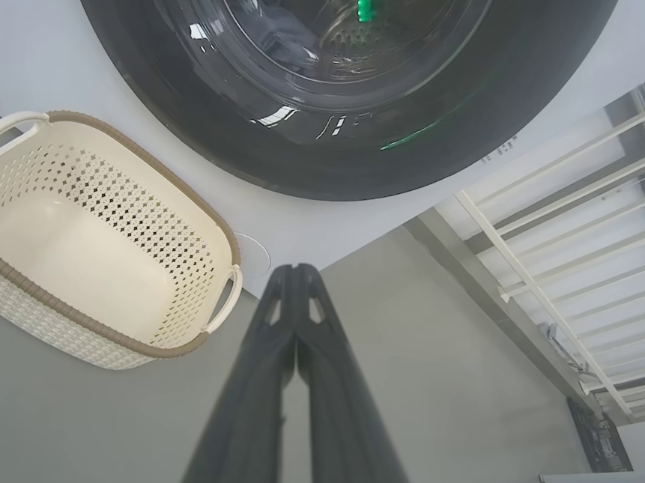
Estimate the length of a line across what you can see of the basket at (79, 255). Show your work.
Real span ≈ 22.9 cm
Opposite edges: (24, 329), (152, 158)
Span in pixels = sqrt((152 - 24)^2 + (329 - 158)^2) = 214 px
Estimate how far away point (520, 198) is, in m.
1.41
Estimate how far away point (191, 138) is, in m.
0.40
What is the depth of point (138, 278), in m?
0.52
